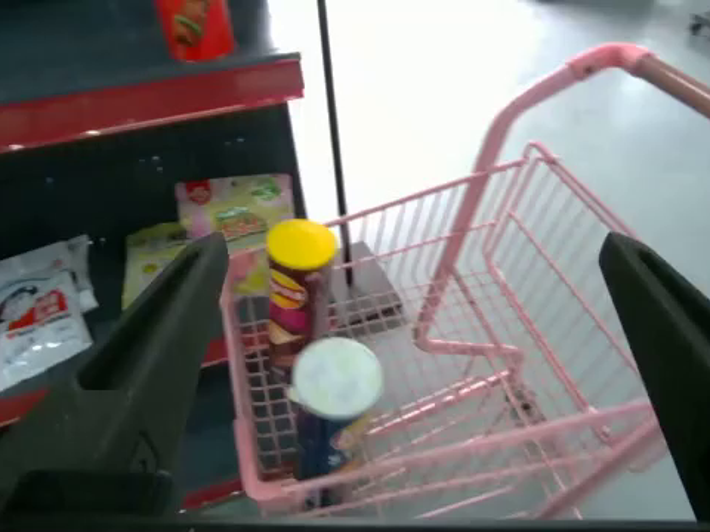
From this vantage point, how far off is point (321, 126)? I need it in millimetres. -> About 1881 millimetres
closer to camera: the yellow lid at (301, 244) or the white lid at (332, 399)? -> The white lid
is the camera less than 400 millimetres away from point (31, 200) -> No
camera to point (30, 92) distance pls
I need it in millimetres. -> About 458 millimetres
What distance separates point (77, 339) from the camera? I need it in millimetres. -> About 748 millimetres
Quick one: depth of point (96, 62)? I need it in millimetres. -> About 494 millimetres
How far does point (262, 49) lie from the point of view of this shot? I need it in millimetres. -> About 486 millimetres
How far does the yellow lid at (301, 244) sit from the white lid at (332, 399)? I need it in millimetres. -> About 166 millimetres
